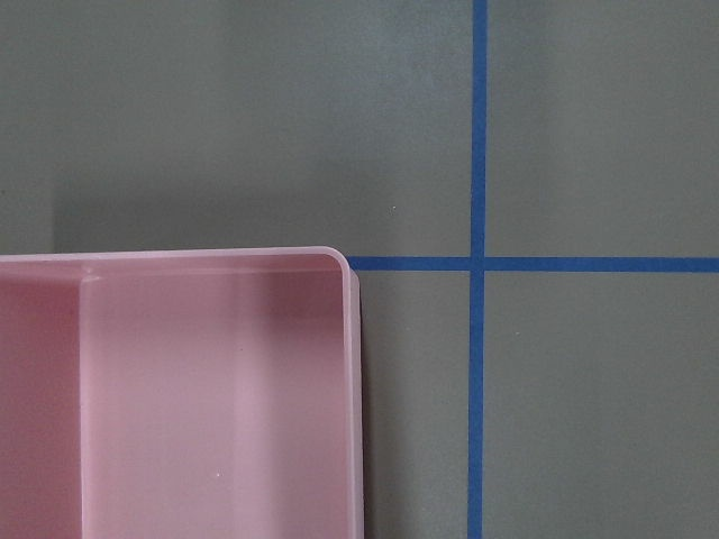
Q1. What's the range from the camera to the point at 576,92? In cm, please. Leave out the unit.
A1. 36.9

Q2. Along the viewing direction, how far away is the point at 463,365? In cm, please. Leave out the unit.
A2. 37.5

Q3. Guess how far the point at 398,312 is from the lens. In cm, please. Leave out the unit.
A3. 38.2

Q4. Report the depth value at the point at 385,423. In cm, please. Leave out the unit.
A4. 38.1

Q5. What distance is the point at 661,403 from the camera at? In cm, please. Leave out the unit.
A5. 35.7

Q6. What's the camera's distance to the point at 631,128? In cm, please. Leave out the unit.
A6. 36.3

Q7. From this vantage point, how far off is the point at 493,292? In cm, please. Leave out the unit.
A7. 37.3

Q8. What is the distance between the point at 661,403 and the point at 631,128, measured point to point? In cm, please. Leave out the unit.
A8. 19.2

